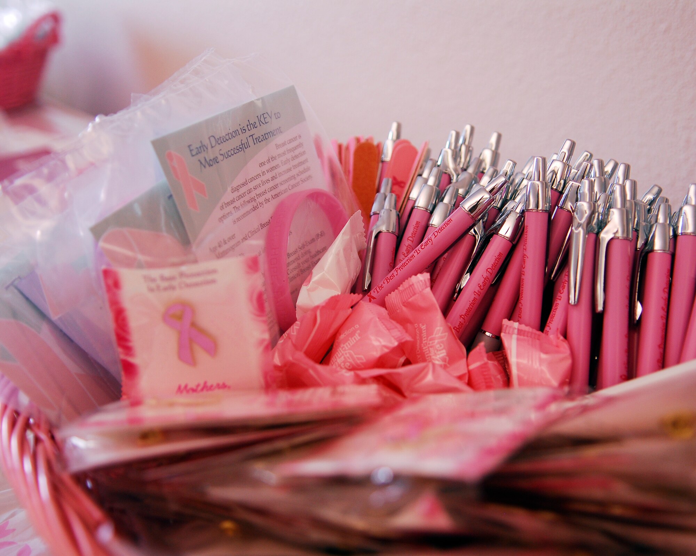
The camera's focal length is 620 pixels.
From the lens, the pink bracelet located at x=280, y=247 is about 27.7 cm away.
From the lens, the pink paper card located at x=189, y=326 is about 22.4 cm away.
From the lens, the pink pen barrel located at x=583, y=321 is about 25.9 cm away.
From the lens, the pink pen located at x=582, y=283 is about 26.0 cm away.
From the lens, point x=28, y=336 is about 24.7 cm away.
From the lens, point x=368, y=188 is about 37.1 cm away.
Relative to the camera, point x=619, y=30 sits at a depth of 37.9 cm.
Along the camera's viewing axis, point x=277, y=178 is 29.2 cm out.
